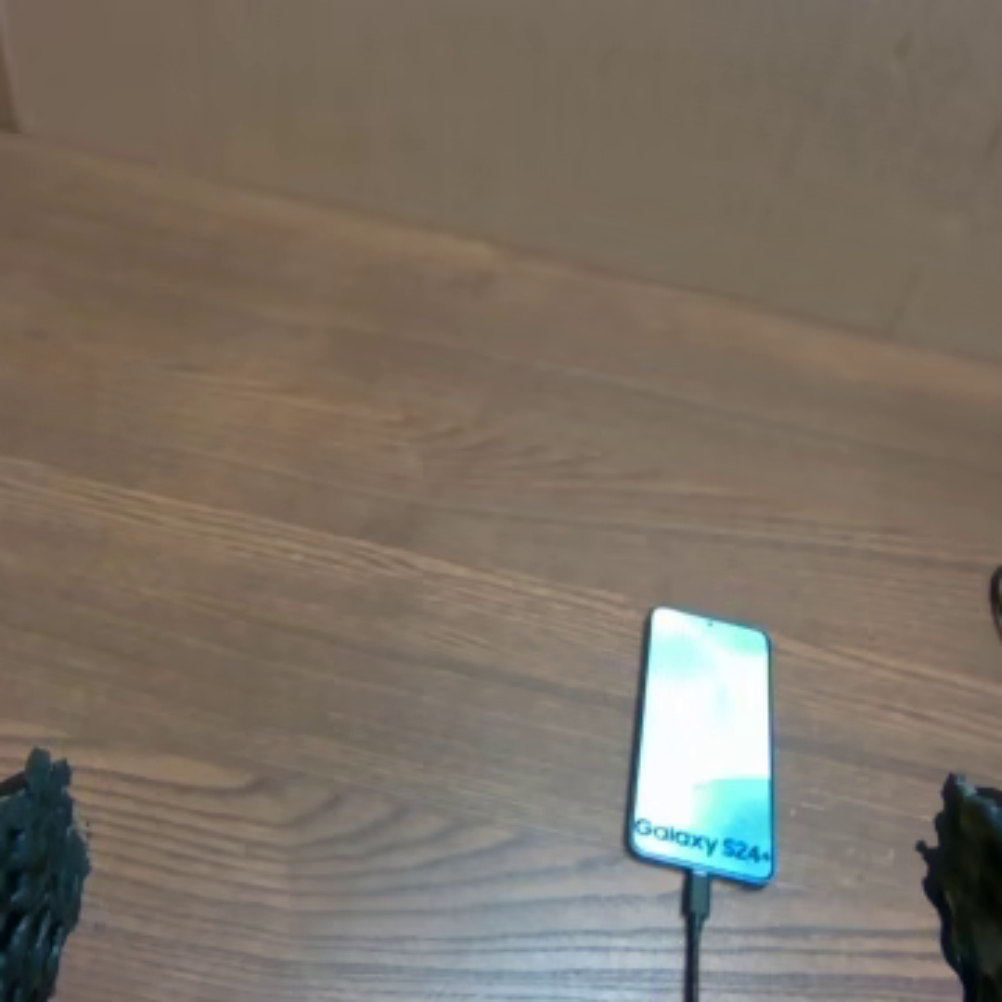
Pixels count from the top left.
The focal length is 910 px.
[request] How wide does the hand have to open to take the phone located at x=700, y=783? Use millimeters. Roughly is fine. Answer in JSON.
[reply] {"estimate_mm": 78}
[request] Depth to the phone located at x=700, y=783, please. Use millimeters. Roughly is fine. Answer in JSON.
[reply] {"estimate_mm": 475}
